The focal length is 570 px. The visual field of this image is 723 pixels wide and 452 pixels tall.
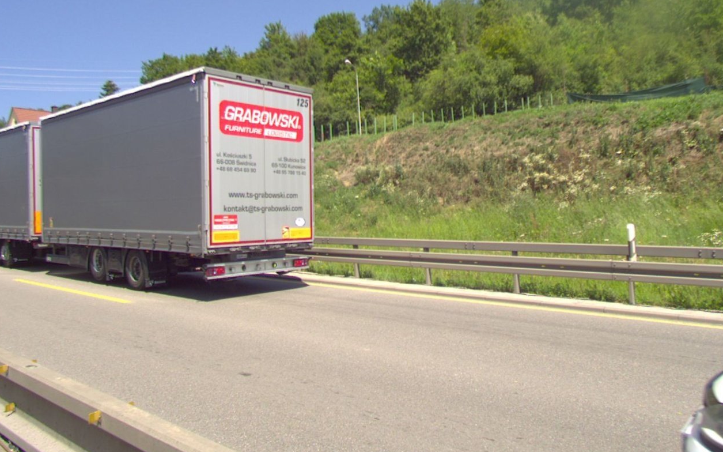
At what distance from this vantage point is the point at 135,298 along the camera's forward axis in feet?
35.9

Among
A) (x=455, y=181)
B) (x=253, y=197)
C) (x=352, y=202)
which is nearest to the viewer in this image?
(x=253, y=197)

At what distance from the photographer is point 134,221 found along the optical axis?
11.7 meters

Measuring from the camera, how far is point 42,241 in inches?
591

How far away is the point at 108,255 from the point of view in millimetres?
12608

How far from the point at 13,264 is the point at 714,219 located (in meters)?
20.5

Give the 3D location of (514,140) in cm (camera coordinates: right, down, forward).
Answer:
(705, -382, 2628)

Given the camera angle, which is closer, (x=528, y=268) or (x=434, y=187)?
(x=528, y=268)

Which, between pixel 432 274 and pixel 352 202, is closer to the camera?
pixel 352 202

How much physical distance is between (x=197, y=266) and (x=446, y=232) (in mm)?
11528

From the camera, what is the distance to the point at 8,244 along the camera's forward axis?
56.0 feet

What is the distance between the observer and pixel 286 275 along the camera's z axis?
995 cm

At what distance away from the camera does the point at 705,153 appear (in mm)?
20289

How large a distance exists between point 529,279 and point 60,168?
37.5 feet

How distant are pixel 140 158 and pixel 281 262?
3.83m

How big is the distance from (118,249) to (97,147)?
2343 millimetres

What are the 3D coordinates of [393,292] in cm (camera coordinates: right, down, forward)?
(61, 123, 1104)

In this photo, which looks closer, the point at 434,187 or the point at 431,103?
the point at 434,187

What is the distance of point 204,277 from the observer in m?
11.3

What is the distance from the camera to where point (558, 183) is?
21580 mm

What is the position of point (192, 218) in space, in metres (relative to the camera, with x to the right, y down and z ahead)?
(-3.00, -0.13, 10.24)

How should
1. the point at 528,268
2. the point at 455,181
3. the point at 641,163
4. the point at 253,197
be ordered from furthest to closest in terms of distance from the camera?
the point at 455,181
the point at 641,163
the point at 528,268
the point at 253,197

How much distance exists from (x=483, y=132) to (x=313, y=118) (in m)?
19.3
